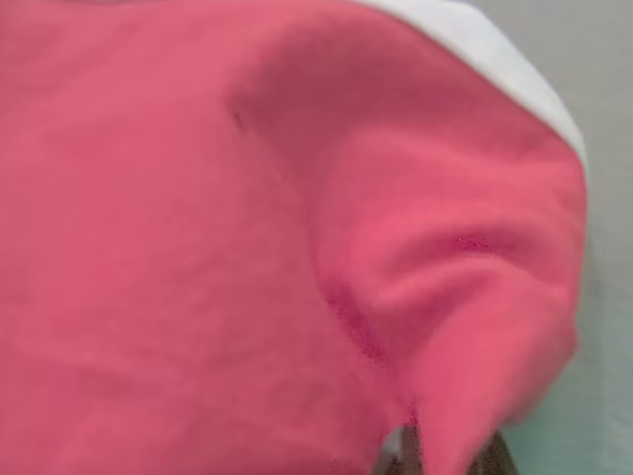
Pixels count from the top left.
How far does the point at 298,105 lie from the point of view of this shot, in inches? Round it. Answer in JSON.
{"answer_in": 5}
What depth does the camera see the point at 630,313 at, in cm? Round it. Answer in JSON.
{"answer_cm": 14}
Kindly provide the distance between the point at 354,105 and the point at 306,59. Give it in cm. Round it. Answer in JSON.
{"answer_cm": 1}
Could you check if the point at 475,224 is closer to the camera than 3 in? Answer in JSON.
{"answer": false}
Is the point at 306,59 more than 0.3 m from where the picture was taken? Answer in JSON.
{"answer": false}
